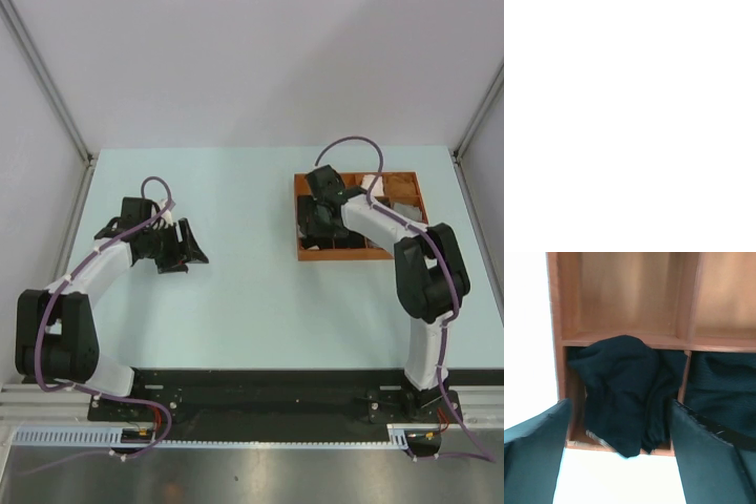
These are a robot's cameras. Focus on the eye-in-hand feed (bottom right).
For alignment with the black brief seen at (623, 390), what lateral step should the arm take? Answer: Right: 0.2 inches
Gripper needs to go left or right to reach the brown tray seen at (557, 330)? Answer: Left
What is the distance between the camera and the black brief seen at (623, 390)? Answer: Approximately 5.7 inches
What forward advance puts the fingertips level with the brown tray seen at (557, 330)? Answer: Approximately 1.1 inches
